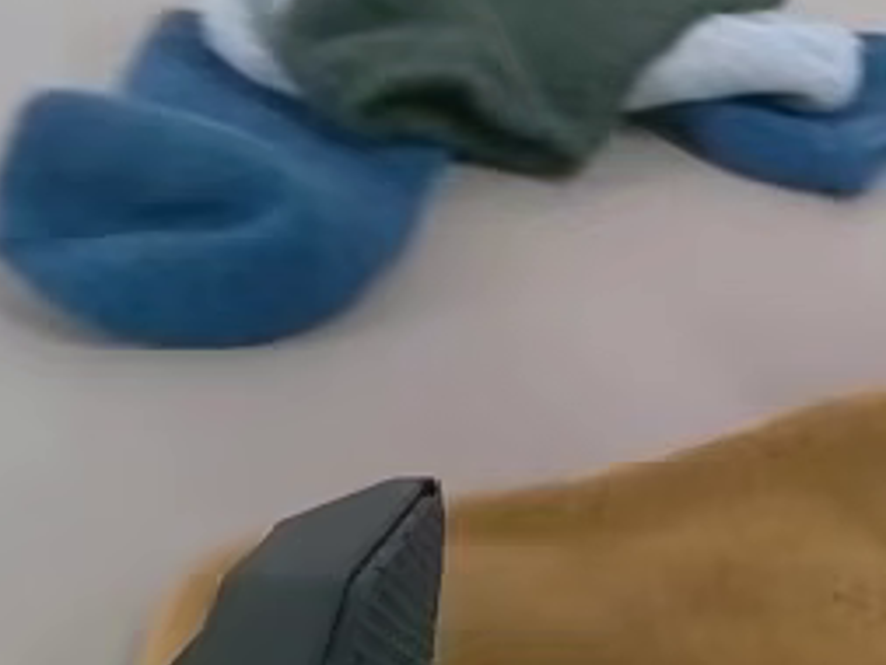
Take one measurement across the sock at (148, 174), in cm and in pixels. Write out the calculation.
Actual span ~ 7.6 cm
Edge pixels: (27, 109), (362, 291)
Span in pixels = sqrt((362 - 27)**2 + (291 - 109)**2) = 381 px
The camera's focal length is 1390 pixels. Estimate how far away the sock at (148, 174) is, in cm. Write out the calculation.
Depth = focal length * actual span / span in pixels = 1390 * 7.6 / 381 = 27.7 cm
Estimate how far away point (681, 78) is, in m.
0.362
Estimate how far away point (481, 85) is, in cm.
33.0
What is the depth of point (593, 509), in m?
0.240
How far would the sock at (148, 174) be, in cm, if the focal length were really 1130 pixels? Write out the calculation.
Depth = focal length * actual span / span in pixels = 1130 * 7.6 / 381 = 22.5 cm
